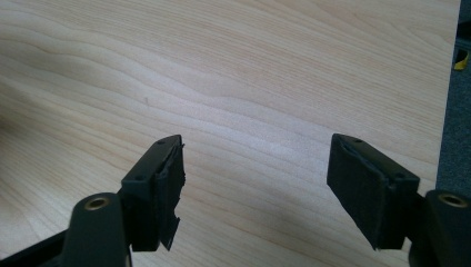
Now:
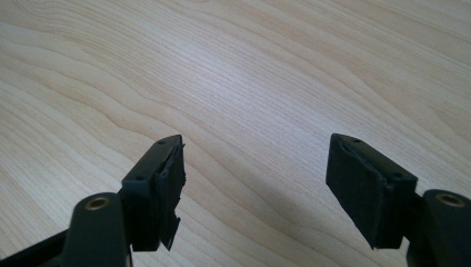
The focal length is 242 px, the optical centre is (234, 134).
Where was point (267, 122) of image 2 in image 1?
[182, 31]
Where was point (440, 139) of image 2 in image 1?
[321, 22]
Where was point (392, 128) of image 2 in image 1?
[284, 20]
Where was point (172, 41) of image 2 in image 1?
out of view
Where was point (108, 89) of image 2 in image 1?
[37, 27]
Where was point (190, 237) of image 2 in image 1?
[120, 121]
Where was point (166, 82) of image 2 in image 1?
[91, 16]
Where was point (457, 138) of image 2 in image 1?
[334, 19]
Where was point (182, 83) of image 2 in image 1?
[107, 14]
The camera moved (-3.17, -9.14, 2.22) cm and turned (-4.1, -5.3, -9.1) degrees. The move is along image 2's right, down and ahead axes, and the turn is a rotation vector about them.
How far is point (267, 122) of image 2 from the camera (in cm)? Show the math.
Match in image 1: (182, 31)
Lens distortion: small
Without the rotation = (182, 31) rotated by (4.1, 5.3, 9.1) degrees = (222, 6)
Parallax in y = 6 - 122 = -116 px
Pixels from centre = 6 - 134 = -128 px
Depth = (focal length * move down - pixels from centre * move ahead) / parallax = (242 * (-9.14) - (-128) * 2.22) / (-116) = (-2211.88 - (-284.16)) / (-116) = -1927.72 / (-116) = 16.6 cm
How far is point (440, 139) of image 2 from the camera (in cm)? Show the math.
Match in image 1: (321, 22)
Lens distortion: small
Without the rotation = (321, 22) rotated by (4.1, 5.3, 9.1) degrees = (371, 13)
Parallax in y = 13 - 139 = -126 px
Pixels from centre = 13 - 134 = -121 px
Depth = (focal length * move down - pixels from centre * move ahead) / parallax = (242 * (-9.14) - (-121) * 2.22) / (-126) = (-2211.88 - (-268.62)) / (-126) = -1943.26 / (-126) = 15.4 cm
